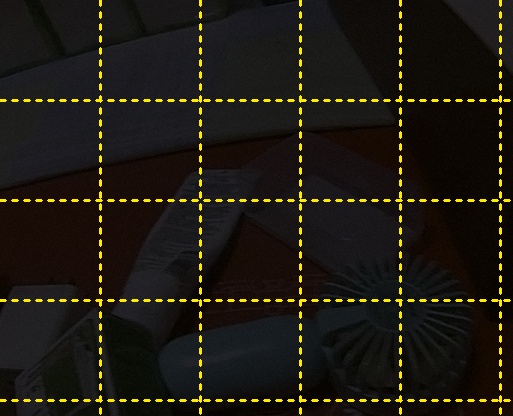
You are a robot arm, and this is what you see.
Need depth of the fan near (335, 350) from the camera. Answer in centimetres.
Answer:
21
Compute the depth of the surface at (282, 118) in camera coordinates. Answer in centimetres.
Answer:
38
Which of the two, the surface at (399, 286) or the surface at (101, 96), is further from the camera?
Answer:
surface at (101, 96)
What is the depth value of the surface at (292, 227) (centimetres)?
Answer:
30
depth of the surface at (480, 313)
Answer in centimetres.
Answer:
25
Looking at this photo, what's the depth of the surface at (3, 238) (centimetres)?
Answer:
35
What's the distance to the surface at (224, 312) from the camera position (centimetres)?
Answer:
27
